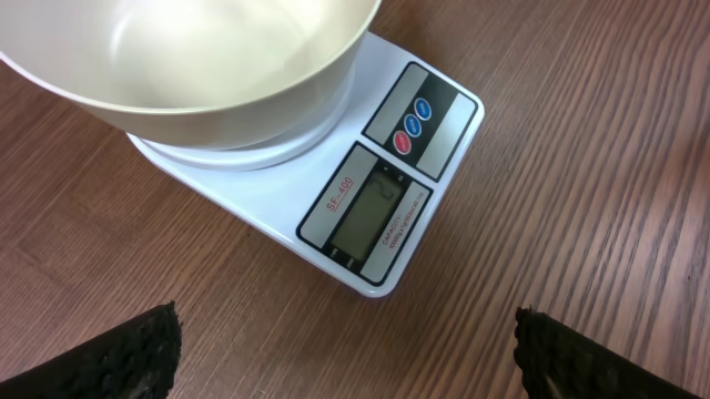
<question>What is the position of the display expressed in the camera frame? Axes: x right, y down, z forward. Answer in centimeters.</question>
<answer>(0.1, 1.8, 20.3)</answer>
